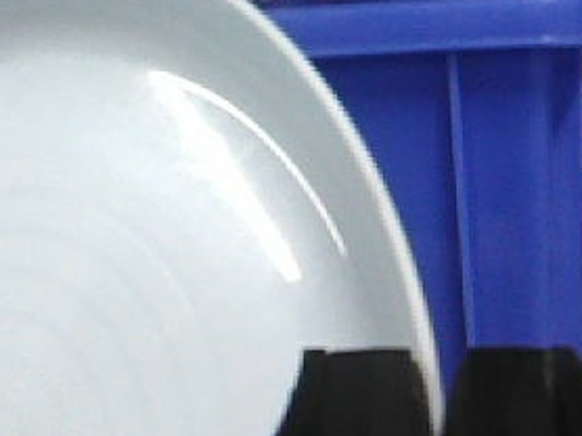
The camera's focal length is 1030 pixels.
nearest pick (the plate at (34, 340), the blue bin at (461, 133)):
the plate
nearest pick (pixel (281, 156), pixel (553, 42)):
pixel (281, 156)
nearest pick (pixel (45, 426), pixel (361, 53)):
pixel (45, 426)
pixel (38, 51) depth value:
19 centimetres
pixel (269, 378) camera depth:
18 centimetres
